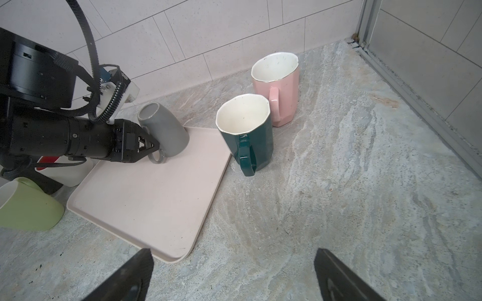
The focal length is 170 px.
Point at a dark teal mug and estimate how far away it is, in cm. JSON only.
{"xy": [243, 119], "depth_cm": 30.3}
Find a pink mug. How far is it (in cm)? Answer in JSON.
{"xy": [275, 71], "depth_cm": 33.6}
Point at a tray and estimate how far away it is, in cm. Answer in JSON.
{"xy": [146, 201], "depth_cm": 36.0}
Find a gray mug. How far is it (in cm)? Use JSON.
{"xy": [156, 118], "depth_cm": 34.5}
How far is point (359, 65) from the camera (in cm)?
40.3
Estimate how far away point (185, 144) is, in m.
0.411
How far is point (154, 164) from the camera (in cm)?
41.8
